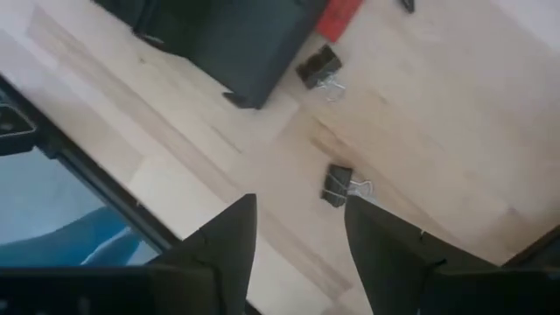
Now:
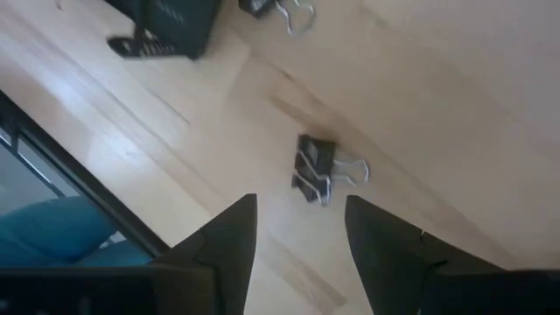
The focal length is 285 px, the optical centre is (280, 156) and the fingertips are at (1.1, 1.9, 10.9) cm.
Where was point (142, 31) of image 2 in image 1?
[221, 87]
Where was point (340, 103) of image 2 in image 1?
[357, 145]
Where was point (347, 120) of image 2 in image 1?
[361, 155]
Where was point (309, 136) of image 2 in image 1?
[334, 164]
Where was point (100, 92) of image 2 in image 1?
[164, 127]
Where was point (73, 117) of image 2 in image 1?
[127, 144]
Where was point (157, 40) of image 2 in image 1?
[231, 94]
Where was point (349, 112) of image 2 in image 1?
[362, 150]
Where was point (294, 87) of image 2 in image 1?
[327, 133]
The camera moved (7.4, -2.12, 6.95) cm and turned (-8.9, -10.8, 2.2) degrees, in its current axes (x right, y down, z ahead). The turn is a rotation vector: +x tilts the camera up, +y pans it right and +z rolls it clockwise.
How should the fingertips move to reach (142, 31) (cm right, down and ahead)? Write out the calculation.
Match in image 1: (221, 87)
Lens distortion: small
Without the rotation = (221, 87) rotated by (8.9, 10.8, -2.2) degrees = (271, 41)
Parallax in x = 271 − 142 = 129 px
Pixels from centre = 271 − 280 = -9 px
Depth = (focal length × move right − pixels from centre × move ahead) / parallax = (285 × 7.4 − (-9) × 6.95) / 129 = (2109 − (-62.55)) / 129 = 2171.55 / 129 = 16.8 cm
Right of the camera = (x − centre x) × depth / focal length = (142 − 280) × 16.8 / 285 = -8.1 cm
Down from the camera = (y − centre y) × depth / focal length = (31 − 156) × 16.8 / 285 = -7.4 cm
Offset = (right, down, depth) − fingertips = (-8.1, -7.4, 16.8) − (1.1, 1.9, 10.9) = (-9.2, -9.3, 5.9) cm
Would closing now pinch that exact spot? no
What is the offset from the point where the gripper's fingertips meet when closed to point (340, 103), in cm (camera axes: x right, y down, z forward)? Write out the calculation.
Match in image 1: (357, 145)
Lens distortion: small
Without the rotation = (357, 145) rotated by (8.9, 10.8, -2.2) degrees = (419, 93)
Parallax in x = 419 − 340 = 79 px
Pixels from centre = 419 − 280 = 139 px
Depth = (focal length × move right − pixels from centre × move ahead) / parallax = (285 × 7.4 − 139 × 6.95) / 79 = (2109 − 966.05) / 79 = 1142.95 / 79 = 14.5 cm
Right of the camera = (x − centre x) × depth / focal length = (340 − 280) × 14.5 / 285 = 3.1 cm
Down from the camera = (y − centre y) × depth / focal length = (103 − 156) × 14.5 / 285 = -2.7 cm
Offset = (right, down, depth) − fingertips = (3.1, -2.7, 14.5) − (1.1, 1.9, 10.9) = (2.0, -4.6, 3.6) cm
Would closing now pinch that exact spot? no
